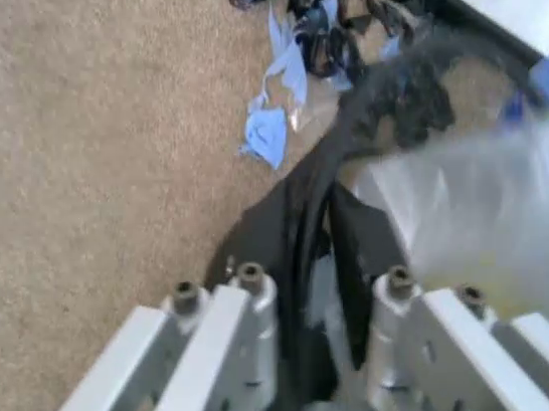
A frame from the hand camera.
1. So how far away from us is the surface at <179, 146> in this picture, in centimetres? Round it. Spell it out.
Thirty-eight centimetres.
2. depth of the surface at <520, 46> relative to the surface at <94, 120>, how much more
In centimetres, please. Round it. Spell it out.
Thirteen centimetres.
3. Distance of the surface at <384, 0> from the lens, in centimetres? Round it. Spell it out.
Forty-seven centimetres.
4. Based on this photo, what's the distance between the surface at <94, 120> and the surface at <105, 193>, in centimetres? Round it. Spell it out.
Six centimetres.
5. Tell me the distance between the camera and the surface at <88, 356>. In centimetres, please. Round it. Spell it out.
Thirty-four centimetres.
